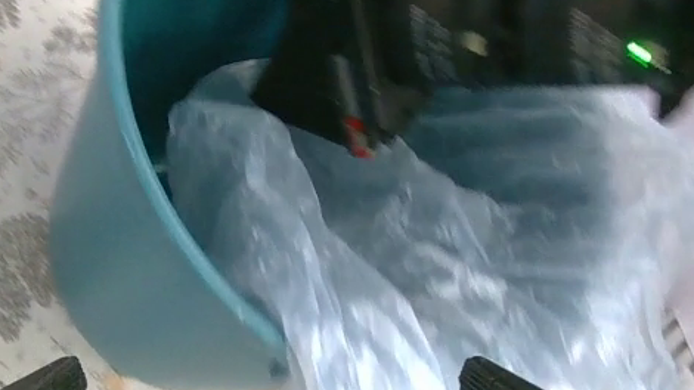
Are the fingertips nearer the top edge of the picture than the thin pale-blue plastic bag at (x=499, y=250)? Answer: no
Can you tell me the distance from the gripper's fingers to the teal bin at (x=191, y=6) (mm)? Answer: 237
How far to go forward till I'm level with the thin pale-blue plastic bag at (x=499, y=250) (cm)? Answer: 11.1
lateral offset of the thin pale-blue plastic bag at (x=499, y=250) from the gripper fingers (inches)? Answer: right: 3.9
